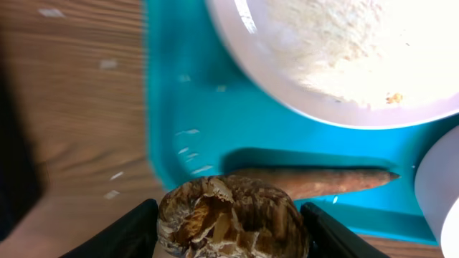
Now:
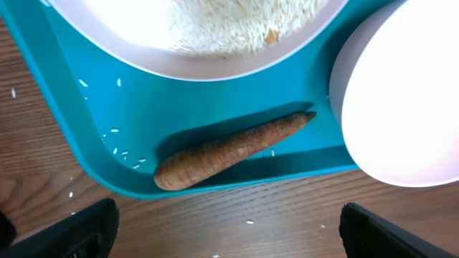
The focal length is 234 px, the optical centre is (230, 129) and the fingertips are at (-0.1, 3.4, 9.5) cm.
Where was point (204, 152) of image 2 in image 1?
[279, 175]
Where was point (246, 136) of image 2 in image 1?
[326, 173]
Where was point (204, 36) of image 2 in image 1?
[328, 75]
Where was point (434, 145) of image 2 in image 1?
out of view
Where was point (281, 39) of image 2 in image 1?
[402, 105]
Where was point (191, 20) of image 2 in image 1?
[325, 56]
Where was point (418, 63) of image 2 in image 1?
out of view
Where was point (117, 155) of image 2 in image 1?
[184, 155]
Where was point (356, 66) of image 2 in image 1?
out of view
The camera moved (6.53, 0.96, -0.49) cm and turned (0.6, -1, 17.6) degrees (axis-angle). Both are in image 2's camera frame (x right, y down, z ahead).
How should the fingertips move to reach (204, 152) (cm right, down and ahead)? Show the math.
Same point in image 1: (279, 175)
Lens distortion: small
Corrected for the turn = (279, 175) rotated by (-0.6, 1, -17.6) degrees = (295, 160)
Parallax in x = 295 − 204 = 91 px
Pixels from centre = 295 − 230 = 65 px
Depth = (focal length × move right − pixels from centre × move ahead) / parallax = (234 × 6.53 − 65 × (-0.49)) / 91 = (1528.02 − (-31.85)) / 91 = 1559.87 / 91 = 17.1 cm
Right of the camera = (x − centre x) × depth / focal length = (204 − 230) × 17.1 / 234 = -1.9 cm
Down from the camera = (y − centre y) × depth / focal length = (152 − 129) × 17.1 / 234 = 1.7 cm
From the fingertips = (right, down, depth) − fingertips = (-1.9, 1.7, 17.1) − (-0.1, 3.4, 9.5) = (-1.8, -1.7, 7.6) cm
If I closed now, would that point be between the fingertips? no
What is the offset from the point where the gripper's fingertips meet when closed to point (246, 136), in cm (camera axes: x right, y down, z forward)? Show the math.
Same point in image 1: (326, 173)
Lens distortion: small
Corrected for the turn = (326, 173) rotated by (-0.6, 1, -17.6) degrees = (340, 144)
Parallax in x = 340 − 246 = 94 px
Pixels from centre = 340 − 230 = 110 px
Depth = (focal length × move right − pixels from centre × move ahead) / parallax = (234 × 6.53 − 110 × (-0.49)) / 94 = (1528.02 − (-53.9)) / 94 = 1581.92 / 94 = 16.8 cm
Right of the camera = (x − centre x) × depth / focal length = (246 − 230) × 16.8 / 234 = 1.1 cm
Down from the camera = (y − centre y) × depth / focal length = (136 − 129) × 16.8 / 234 = 0.5 cm
From the fingertips = (right, down, depth) − fingertips = (1.1, 0.5, 16.8) − (-0.1, 3.4, 9.5) = (1.2, -2.9, 7.3) cm
If I closed now, would that point be between the fingertips? no
